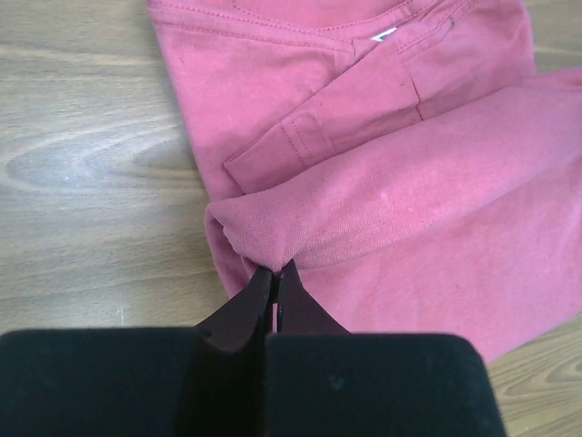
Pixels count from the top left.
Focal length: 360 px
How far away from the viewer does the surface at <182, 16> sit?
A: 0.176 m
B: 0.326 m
A: 0.176 m
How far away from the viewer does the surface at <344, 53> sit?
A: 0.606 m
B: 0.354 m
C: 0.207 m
C: 0.207 m
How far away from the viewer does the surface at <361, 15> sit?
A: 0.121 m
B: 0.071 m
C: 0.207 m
C: 0.207 m
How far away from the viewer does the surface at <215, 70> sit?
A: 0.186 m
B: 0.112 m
A: 0.186 m
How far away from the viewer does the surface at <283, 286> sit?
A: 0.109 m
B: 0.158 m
A: 0.109 m
